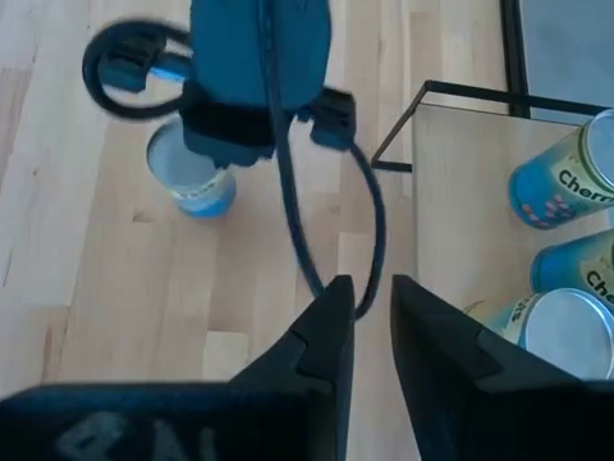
[request] How far are the fingers' ends from the blue-labelled can at x=200, y=185? Tell me briefly.
[reply] The gap between the jaw tips and the blue-labelled can at x=200, y=185 is about 11.9 inches.
